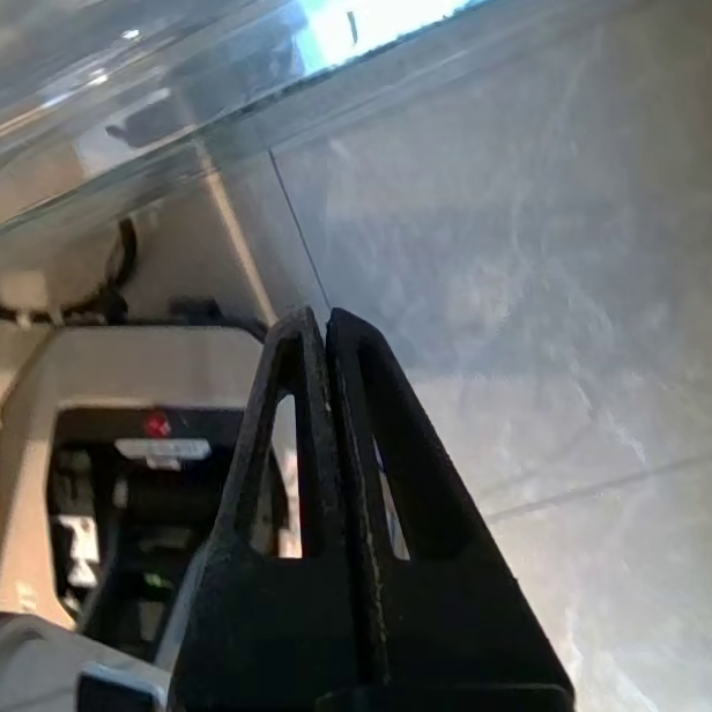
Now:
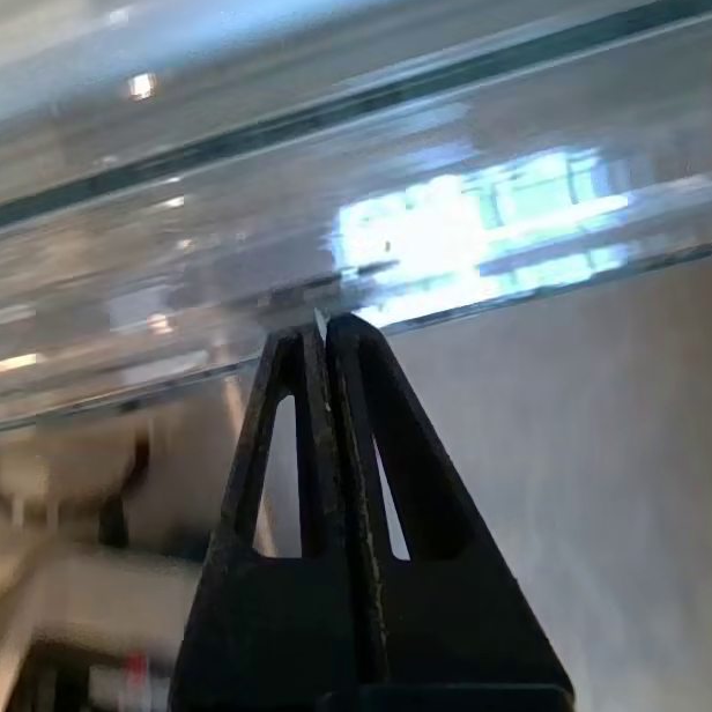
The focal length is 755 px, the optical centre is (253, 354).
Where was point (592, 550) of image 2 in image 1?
[578, 260]
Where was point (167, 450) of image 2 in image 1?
[153, 231]
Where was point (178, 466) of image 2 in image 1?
[168, 247]
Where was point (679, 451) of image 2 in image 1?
[657, 147]
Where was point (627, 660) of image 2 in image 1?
[618, 358]
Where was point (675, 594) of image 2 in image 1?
[661, 289]
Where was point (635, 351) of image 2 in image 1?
[606, 50]
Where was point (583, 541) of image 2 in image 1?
[568, 253]
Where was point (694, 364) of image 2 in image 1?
[668, 53]
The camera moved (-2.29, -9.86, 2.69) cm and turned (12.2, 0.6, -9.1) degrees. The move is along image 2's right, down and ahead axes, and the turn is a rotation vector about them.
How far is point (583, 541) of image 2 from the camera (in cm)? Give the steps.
In image 1: (568, 253)
Lens distortion: small
With the camera's turn undone = (568, 253) rotated by (-12.2, -0.6, 9.1) degrees = (558, 464)
Disparity in y = 464 − 541 = -77 px
Pixels from centre = 464 − 354 = 110 px
Depth = (focal length × move down − pixels from centre × move ahead) / disparity = (755 × (-9.86) − 110 × 2.69) / (-77) = (-7444.3 − 295.9) / (-77) = -7740.2 / (-77) = 100.5 cm
